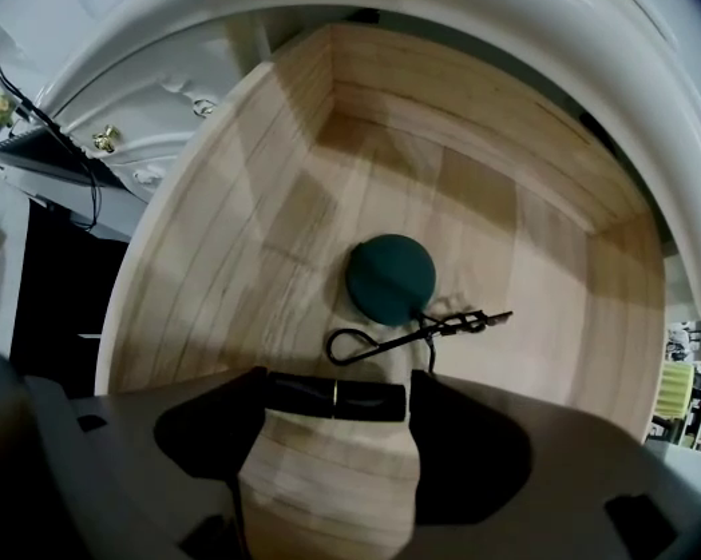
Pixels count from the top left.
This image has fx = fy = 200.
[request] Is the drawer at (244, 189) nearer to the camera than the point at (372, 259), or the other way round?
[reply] the drawer at (244, 189)
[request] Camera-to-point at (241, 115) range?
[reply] about 0.061 m
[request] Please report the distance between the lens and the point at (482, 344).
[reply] about 0.124 m
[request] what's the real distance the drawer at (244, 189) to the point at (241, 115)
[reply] about 0.035 m
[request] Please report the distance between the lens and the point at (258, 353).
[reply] about 0.120 m
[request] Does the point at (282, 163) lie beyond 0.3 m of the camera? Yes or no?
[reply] no
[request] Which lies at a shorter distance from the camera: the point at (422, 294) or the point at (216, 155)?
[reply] the point at (216, 155)
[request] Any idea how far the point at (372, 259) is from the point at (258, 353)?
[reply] about 0.094 m
